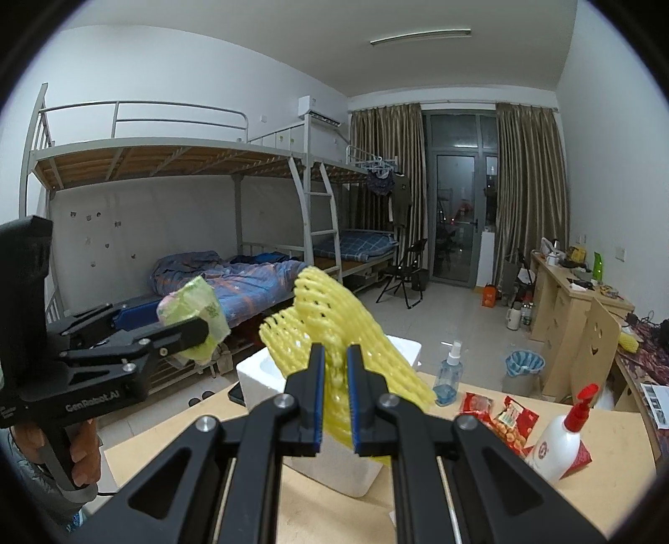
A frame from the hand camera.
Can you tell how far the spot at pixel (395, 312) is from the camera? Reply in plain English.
The spot at pixel (395, 312) sits 8.8 ft from the camera.
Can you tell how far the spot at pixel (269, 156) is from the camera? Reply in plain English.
The spot at pixel (269, 156) sits 5.6 ft from the camera.
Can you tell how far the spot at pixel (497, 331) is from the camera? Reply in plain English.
The spot at pixel (497, 331) sits 7.1 ft from the camera.
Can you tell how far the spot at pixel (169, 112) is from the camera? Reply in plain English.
The spot at pixel (169, 112) sits 5.2 ft from the camera.
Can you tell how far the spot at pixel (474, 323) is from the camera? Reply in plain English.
The spot at pixel (474, 323) sits 7.8 ft from the camera.
